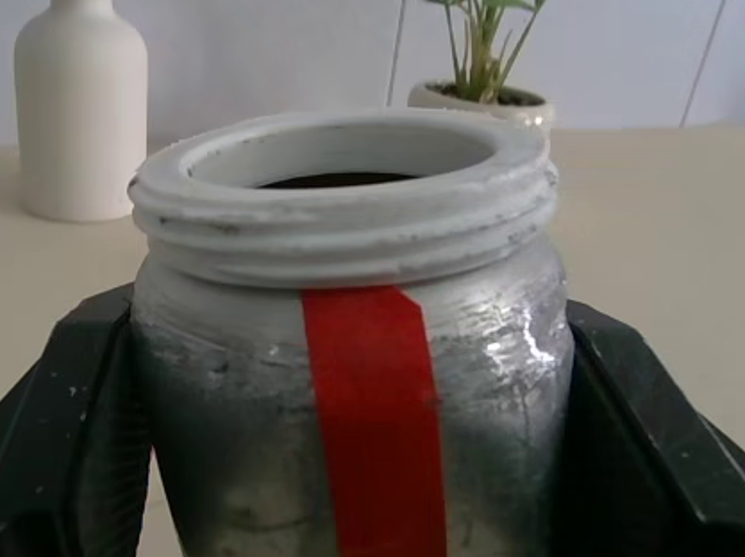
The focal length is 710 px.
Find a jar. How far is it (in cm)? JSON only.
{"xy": [351, 366], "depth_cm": 6.1}
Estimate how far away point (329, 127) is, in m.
0.09
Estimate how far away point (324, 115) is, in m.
0.09
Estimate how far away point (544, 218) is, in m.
0.07
